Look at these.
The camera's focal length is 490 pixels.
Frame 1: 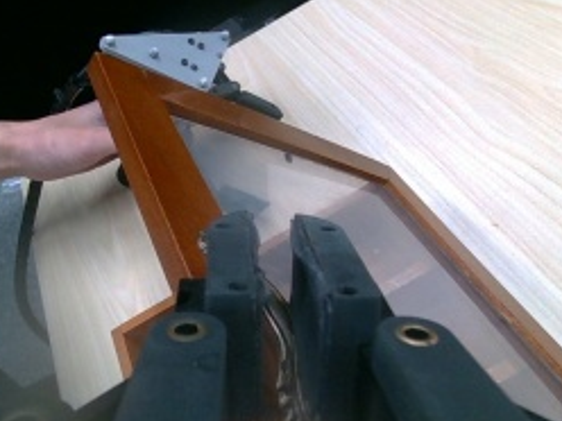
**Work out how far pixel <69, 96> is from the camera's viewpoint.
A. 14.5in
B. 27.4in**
A

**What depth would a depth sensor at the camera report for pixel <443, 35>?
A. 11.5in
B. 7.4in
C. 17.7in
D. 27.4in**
C

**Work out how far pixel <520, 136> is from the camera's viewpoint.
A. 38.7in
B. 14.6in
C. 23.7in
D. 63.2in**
B

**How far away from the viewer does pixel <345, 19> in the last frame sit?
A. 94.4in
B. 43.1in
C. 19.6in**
C

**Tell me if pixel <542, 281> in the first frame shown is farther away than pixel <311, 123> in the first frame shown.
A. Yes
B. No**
B

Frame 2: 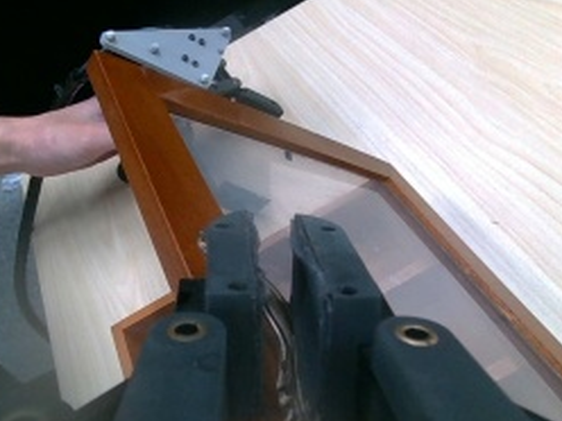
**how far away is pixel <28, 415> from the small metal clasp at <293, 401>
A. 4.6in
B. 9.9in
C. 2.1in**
C

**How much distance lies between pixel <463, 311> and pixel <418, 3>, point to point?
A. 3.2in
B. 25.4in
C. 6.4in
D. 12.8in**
D

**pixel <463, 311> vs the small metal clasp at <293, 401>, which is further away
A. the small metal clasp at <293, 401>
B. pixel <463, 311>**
B

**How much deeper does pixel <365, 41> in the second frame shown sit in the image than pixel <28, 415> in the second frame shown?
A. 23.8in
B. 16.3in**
B

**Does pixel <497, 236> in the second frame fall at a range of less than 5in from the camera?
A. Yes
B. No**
B

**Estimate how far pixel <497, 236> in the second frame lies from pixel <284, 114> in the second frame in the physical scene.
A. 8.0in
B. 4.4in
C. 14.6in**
A

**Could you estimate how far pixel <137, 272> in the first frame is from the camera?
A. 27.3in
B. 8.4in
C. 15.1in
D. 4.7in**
C

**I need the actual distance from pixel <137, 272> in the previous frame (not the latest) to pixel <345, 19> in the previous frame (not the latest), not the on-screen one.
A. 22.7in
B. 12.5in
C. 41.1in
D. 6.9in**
B

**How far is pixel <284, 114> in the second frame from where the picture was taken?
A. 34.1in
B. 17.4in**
B

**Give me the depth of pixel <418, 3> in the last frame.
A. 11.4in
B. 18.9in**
B

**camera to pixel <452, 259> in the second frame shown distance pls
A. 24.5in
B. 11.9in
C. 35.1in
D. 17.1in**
B

